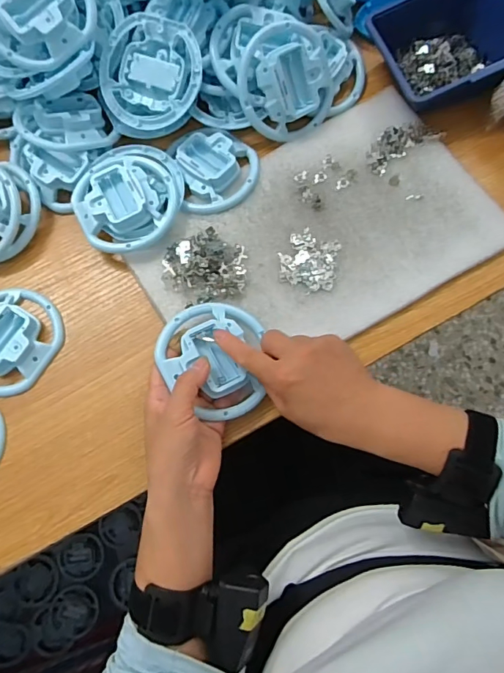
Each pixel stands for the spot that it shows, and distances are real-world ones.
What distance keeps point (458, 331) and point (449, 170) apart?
744 mm

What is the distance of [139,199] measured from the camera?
0.431m

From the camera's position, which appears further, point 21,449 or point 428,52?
point 428,52

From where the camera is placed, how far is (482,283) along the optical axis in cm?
43.6

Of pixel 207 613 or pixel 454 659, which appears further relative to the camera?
pixel 207 613

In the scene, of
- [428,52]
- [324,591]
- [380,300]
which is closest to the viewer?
[324,591]

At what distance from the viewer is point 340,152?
1.549ft

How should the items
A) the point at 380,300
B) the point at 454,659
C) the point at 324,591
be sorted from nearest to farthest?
1. the point at 454,659
2. the point at 324,591
3. the point at 380,300

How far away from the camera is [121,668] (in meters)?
0.316

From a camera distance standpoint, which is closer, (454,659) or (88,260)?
(454,659)

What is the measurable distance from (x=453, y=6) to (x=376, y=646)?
1.920ft

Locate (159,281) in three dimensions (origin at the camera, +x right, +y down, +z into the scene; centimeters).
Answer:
(-8.9, -5.3, 44.1)

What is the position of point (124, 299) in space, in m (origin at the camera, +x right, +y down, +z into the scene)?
(-0.125, -0.036, 0.448)

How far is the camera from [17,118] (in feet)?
1.498

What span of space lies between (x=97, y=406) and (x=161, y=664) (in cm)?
20.9

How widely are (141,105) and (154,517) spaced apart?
0.390 m

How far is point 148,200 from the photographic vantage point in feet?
1.430

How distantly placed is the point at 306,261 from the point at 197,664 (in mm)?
337

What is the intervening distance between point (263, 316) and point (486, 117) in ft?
1.073

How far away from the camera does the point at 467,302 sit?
0.433m

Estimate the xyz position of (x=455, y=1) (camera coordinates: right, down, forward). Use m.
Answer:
(0.213, -0.351, 0.481)

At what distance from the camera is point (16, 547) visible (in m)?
0.389

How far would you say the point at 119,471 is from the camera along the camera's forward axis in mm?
403
